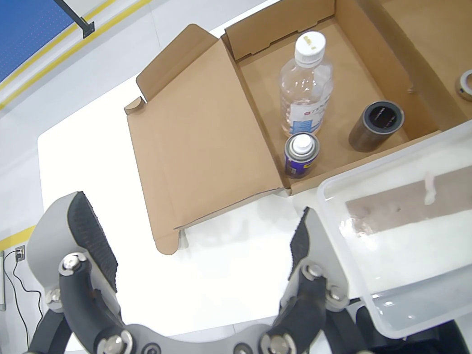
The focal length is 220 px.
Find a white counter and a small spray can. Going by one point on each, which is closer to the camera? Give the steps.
White counter: pixel (79, 165), depth ≈ 55.2 cm
Small spray can: pixel (301, 155), depth ≈ 28.4 cm
Comparison: 28.4 < 55.2
Closer to the camera: small spray can
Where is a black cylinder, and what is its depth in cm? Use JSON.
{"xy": [376, 125], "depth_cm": 30.7}
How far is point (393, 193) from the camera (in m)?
0.324
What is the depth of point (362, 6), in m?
0.349
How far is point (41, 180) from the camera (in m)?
0.596
